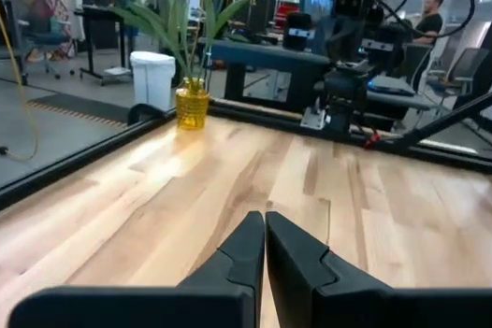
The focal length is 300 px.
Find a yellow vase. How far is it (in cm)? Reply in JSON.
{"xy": [192, 94], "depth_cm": 63.3}
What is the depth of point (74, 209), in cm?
35.5
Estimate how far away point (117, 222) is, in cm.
34.4
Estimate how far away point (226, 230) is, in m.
0.36
